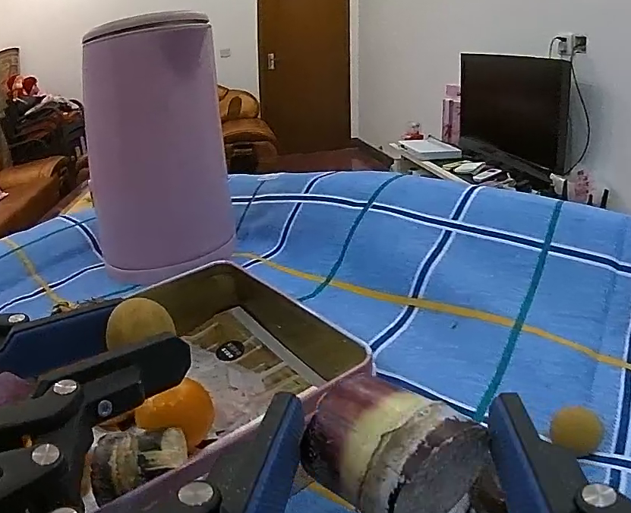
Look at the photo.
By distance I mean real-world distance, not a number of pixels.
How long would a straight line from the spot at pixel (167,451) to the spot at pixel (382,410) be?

10.6 centimeters

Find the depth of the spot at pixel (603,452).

18.2 centimeters

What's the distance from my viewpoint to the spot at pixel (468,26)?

220.3 centimeters

